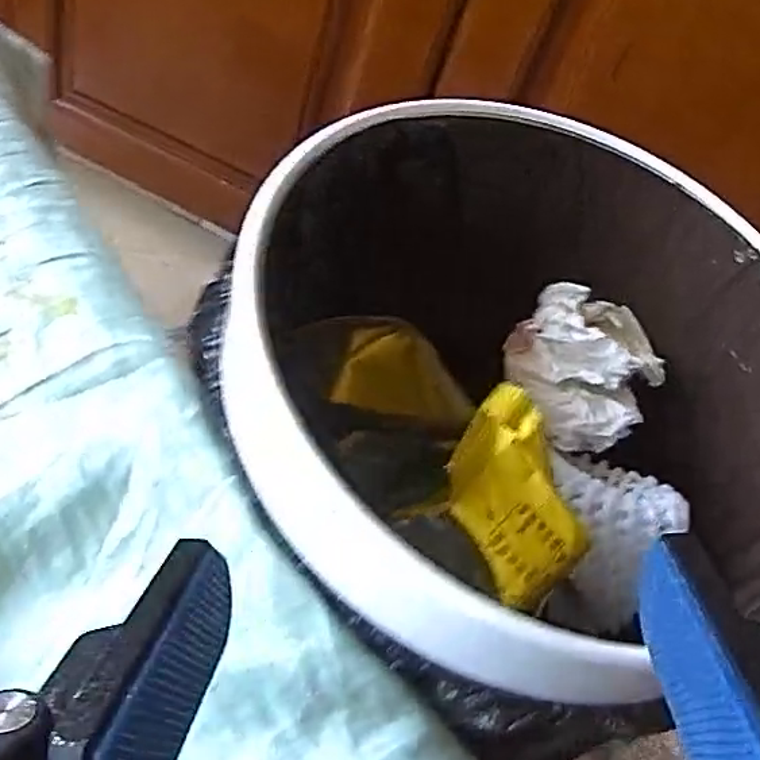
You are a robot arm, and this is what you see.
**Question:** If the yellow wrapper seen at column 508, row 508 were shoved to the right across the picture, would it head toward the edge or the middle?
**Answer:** the edge

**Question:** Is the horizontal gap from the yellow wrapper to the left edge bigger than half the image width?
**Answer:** yes

